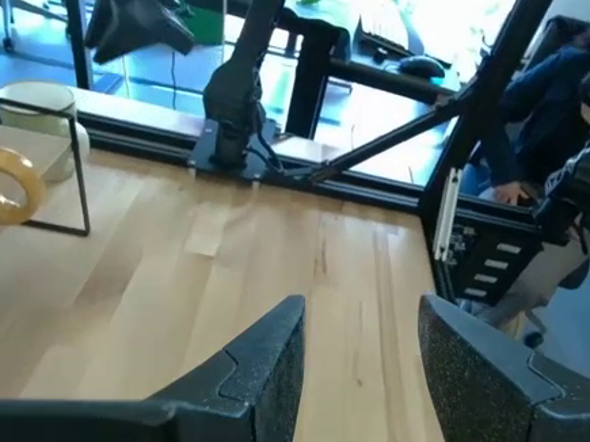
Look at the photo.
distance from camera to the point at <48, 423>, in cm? 4 cm
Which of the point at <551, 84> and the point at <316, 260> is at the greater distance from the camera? The point at <551, 84>
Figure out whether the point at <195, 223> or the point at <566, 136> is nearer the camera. The point at <195, 223>
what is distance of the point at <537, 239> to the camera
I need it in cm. 80 cm
